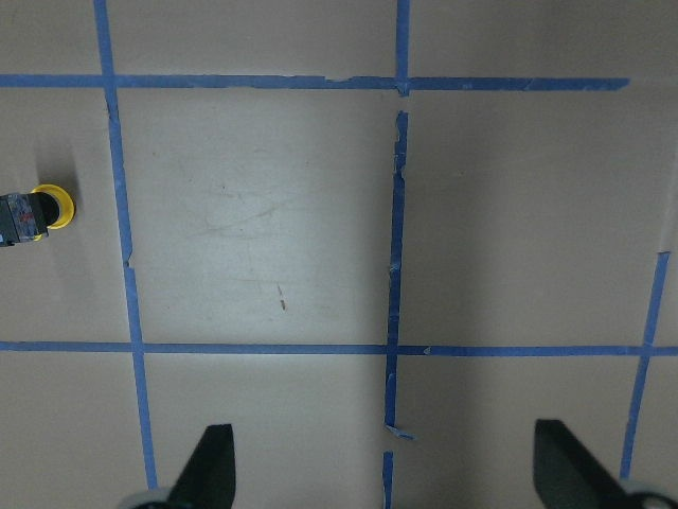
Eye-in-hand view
The surface at 352,107 is how far from the camera, in cm?
Answer:
about 40.4 cm
Depth of the surface at 642,38 from the viewer, in cm?
Answer:
about 38.5 cm
Is the surface at 598,106 less than 60 cm from the camera?
Answer:
yes
Which has more distance from the camera: the surface at 1,357 or the surface at 245,23?
Answer:
the surface at 1,357
Depth estimate for the surface at 230,155, please. Use cm.
Answer:
about 41.7 cm
what depth is the surface at 621,474 at
Use cm.
Answer:
about 52.4 cm
